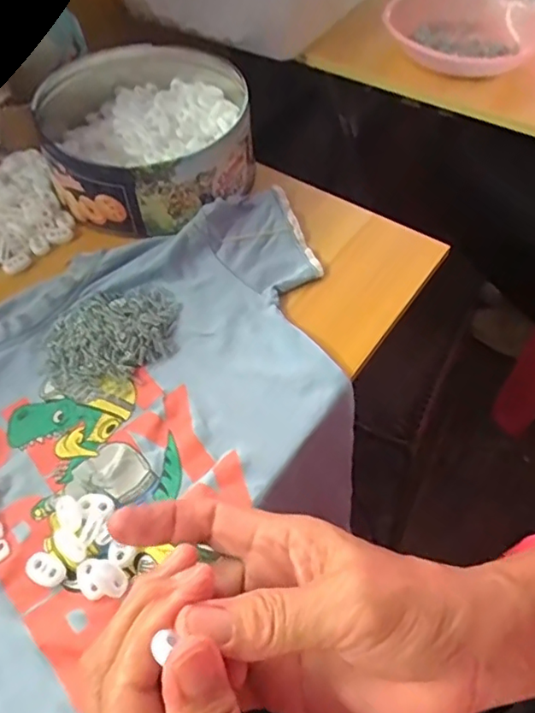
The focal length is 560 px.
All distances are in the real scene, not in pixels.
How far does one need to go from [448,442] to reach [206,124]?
69.8 centimetres

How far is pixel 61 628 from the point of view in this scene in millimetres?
298

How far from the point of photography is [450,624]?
205mm

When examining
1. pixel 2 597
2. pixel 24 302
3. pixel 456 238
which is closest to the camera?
pixel 2 597

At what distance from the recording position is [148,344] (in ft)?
1.32

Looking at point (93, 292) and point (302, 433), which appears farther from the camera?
point (93, 292)

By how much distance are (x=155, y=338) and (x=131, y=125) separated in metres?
0.24

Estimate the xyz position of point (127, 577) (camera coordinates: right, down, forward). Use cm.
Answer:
(-7.8, 12.3, 31.1)

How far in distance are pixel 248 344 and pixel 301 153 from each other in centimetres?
72.4

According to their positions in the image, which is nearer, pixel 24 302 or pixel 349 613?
pixel 349 613

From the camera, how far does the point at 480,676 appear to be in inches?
8.31

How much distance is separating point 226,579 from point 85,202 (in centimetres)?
34.4

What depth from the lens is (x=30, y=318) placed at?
0.41 meters

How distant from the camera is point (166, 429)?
371 millimetres

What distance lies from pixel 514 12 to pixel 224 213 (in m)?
0.47

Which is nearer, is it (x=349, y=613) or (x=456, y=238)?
(x=349, y=613)

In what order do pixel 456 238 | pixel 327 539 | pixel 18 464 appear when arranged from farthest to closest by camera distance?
pixel 456 238, pixel 18 464, pixel 327 539

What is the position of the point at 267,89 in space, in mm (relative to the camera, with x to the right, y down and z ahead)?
(-1, -466, 975)

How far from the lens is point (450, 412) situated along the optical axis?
3.195 ft

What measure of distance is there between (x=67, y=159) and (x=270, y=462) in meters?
0.28

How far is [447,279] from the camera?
100.5 cm

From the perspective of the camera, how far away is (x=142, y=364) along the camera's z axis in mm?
399

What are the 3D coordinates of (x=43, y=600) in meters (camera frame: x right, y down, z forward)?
(-0.123, 0.134, 0.307)
